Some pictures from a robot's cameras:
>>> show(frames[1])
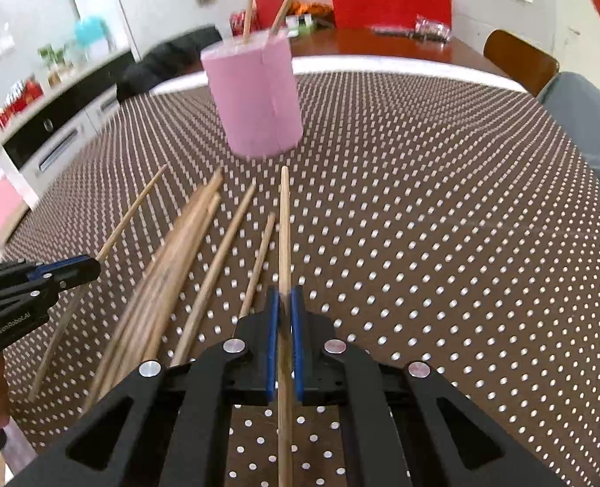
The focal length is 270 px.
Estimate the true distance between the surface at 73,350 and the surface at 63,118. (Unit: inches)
46.4

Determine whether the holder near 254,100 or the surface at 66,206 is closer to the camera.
holder near 254,100

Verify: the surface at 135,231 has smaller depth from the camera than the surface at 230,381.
nope

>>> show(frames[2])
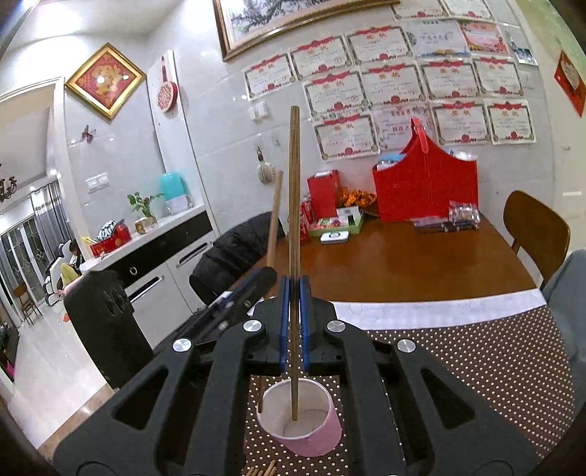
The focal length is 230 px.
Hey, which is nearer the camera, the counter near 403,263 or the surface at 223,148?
counter near 403,263

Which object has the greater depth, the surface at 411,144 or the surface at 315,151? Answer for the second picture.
surface at 315,151

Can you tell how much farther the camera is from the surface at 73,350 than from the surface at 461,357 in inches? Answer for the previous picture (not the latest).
1.0

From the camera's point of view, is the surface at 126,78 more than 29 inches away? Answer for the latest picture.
yep

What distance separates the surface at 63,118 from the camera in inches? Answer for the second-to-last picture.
28.6

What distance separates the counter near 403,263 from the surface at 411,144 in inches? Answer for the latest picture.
21.9

